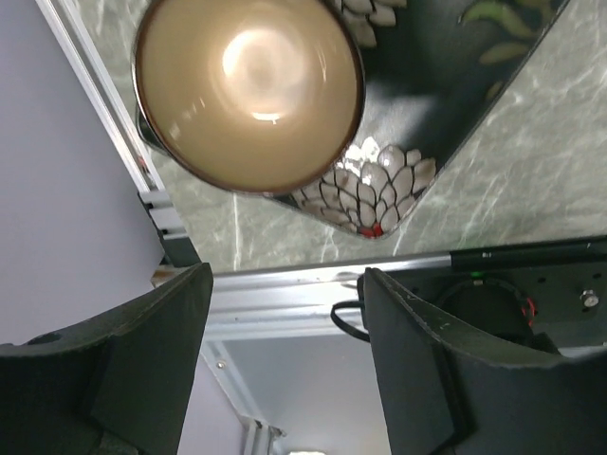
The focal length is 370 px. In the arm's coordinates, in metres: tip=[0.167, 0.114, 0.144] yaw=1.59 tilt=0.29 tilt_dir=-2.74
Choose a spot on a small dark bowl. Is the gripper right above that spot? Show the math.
Small dark bowl: at (248, 91)
Going straight down, the gripper lands at: (307, 189)
Error right in the picture ≈ -0.038 m
Error up in the picture ≈ 0.043 m
Picture right, in the arm's axes = (cos(yaw), sin(yaw)) = (cos(1.59), sin(1.59)) = (-0.019, 1.000)
Picture up, in the arm's axes = (-sin(yaw), cos(yaw)) = (-1.000, -0.019)
Move = error right × picture right + error up × picture up = -0.038 × (-0.019, 1.000) + 0.043 × (-1.000, -0.019) = (-0.042, -0.039) m
Target = tip + move = (0.167, 0.114) + (-0.042, -0.039) = (0.125, 0.075) m
Length of the move = √((-0.042)² + (-0.039)²) = 0.057 m
Lined up (within 0.02 m)? 0.057 ≥ 0.02, so no
